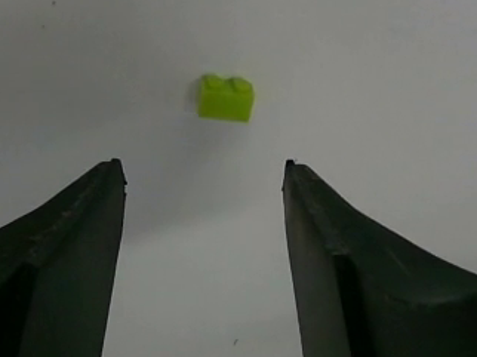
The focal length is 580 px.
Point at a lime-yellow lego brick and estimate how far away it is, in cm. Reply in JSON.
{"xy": [227, 101], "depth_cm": 17.1}
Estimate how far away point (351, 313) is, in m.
0.071
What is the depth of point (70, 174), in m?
0.189
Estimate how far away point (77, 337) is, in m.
0.103
